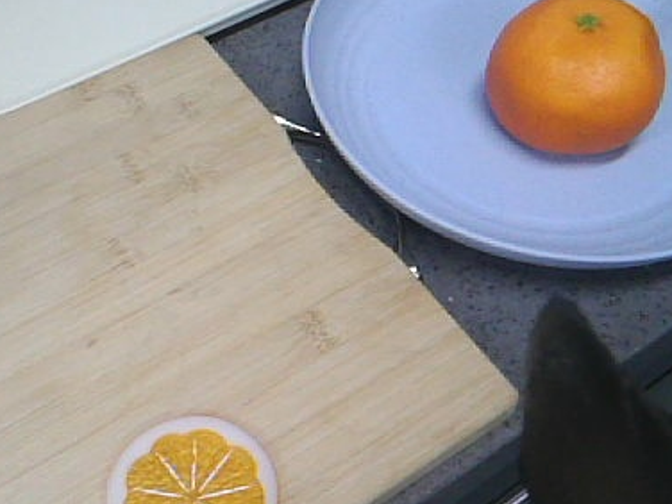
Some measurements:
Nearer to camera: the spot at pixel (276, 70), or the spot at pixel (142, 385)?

Going with the spot at pixel (142, 385).

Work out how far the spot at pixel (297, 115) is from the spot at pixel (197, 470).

Approximately 19.2 cm.

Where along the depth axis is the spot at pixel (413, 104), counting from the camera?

That's 43.0 cm.

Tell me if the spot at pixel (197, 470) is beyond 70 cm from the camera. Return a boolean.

False

